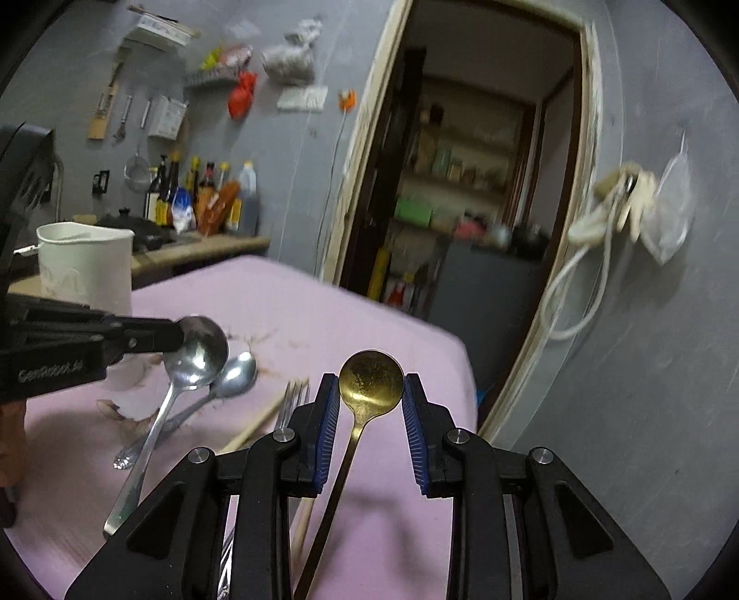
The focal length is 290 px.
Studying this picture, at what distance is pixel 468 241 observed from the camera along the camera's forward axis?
115.3 cm

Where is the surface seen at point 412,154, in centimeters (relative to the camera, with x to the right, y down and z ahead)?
(33.4, -112.3, 184.8)

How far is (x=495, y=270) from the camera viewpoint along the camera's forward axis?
43.64 inches

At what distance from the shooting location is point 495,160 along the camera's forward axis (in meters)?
1.772

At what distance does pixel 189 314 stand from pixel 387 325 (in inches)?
11.37

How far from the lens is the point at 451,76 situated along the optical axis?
152.5 cm

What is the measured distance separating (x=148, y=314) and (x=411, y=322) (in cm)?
40.2

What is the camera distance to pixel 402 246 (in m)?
2.089

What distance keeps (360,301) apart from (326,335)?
5.90 inches

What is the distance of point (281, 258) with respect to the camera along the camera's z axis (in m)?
0.916

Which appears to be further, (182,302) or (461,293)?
(461,293)

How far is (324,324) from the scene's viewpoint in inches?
15.27

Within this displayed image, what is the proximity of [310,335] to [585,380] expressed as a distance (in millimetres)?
750

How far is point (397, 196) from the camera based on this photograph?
1.808 metres

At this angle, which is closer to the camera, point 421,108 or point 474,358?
point 474,358

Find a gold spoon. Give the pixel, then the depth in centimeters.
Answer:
[371,384], 11.9 centimeters

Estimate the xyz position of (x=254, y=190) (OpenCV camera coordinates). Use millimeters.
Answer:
(-356, -373, 796)

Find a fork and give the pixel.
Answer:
(292, 400)

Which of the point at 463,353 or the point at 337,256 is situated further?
the point at 337,256
